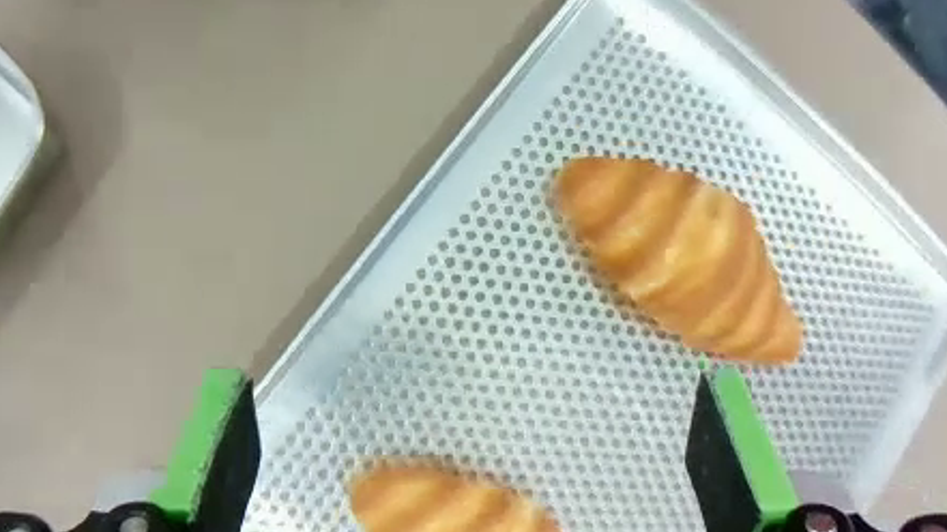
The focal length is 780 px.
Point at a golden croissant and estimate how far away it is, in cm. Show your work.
Position in the image: (671, 237)
Edges: (638, 308), (737, 201)
Size in the image = √((737 − 638)² + (308 − 201)²) = 146 px
Physical size ≈ 6.7 cm
Distance from the camera = focal length × physical size / size in the image = 780 × 6.7 / 146 = 35.8 cm
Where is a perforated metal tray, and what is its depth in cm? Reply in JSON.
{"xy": [469, 348], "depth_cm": 35.2}
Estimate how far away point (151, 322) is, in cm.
32.7
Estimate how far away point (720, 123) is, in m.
0.391
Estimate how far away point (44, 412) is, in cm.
31.1
